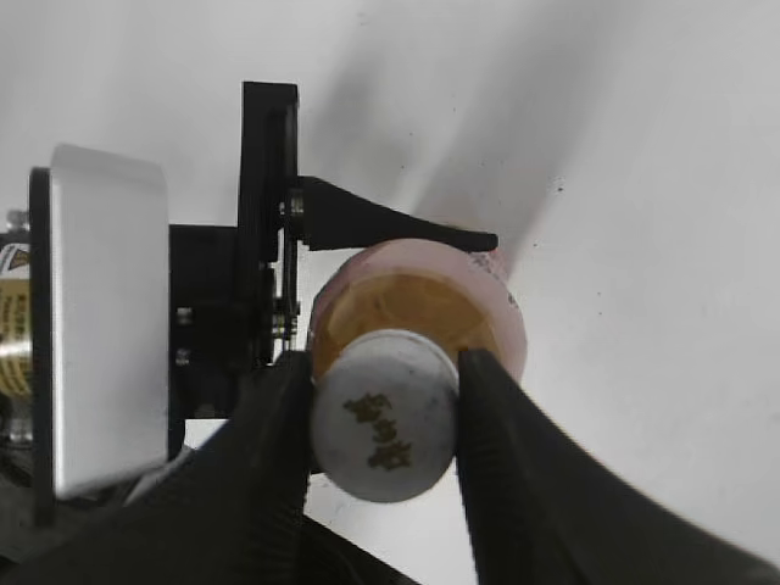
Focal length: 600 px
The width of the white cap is 2.4 cm.
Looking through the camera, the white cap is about 9.8 cm away.
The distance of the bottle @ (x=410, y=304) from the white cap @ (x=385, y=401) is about 3.1 cm.
